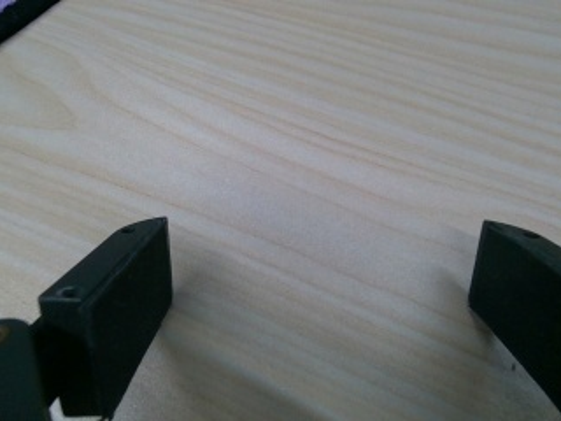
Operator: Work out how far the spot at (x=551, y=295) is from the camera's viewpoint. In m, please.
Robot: roughly 0.066 m
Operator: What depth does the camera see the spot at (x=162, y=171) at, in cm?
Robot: roughly 12.2 cm
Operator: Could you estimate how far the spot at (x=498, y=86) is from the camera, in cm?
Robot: roughly 13.9 cm
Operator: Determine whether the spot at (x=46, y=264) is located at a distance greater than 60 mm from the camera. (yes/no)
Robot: yes
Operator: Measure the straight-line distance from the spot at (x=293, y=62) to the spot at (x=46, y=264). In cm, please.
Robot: roughly 10.8 cm
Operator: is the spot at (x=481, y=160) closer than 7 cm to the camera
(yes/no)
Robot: no
